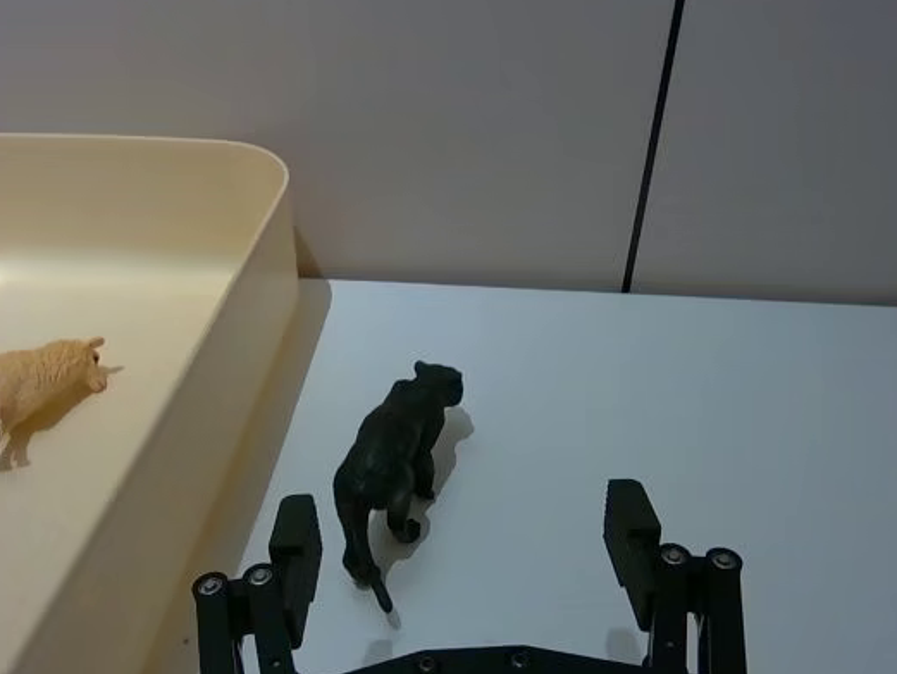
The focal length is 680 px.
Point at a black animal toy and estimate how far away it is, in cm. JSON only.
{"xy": [391, 457], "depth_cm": 24.6}
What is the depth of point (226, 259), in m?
0.39
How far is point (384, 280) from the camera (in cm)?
41.4
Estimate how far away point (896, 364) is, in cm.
35.2
